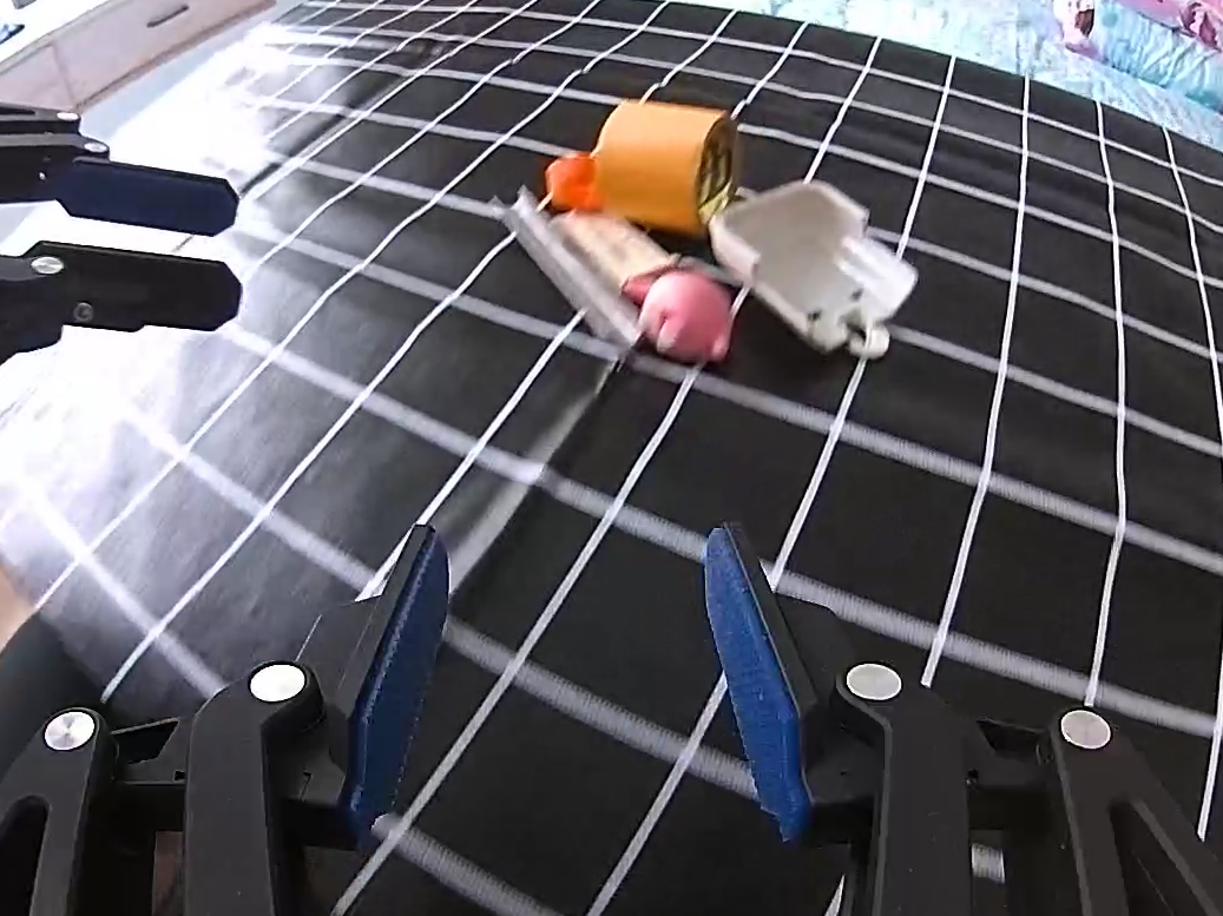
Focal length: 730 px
(1) From this view, does the pink pig toy at 679,303 appear narrower than 0.04 m? Format: JSON
Solution: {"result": true}
(2) How far should the yellow tape roll at 659,170 move left/right, up/down and forward/back, in the camera's frame, to reach where the pink pig toy at 679,303 is? Answer in metres. Positive means left and down and forward. Format: JSON
Solution: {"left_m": -0.003, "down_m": 0.049, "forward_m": -0.027}
